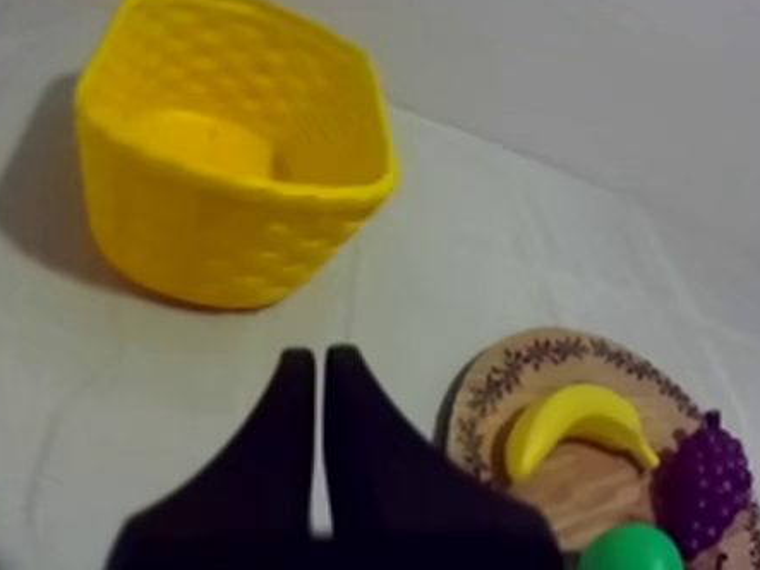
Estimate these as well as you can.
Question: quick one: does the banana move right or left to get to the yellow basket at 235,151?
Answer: left

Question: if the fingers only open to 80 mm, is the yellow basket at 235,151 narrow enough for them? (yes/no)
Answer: no

